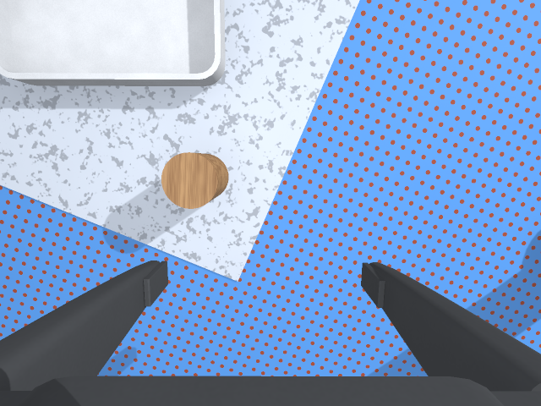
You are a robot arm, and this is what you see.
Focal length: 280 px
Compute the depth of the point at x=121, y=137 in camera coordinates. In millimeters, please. 229 mm
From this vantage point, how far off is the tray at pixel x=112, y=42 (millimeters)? 215 mm
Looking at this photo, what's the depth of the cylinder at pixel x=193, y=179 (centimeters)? 18.7 cm
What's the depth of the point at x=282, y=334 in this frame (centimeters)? 25.7 cm
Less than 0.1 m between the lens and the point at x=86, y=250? No
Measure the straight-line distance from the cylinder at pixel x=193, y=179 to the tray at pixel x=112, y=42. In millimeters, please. 131 mm
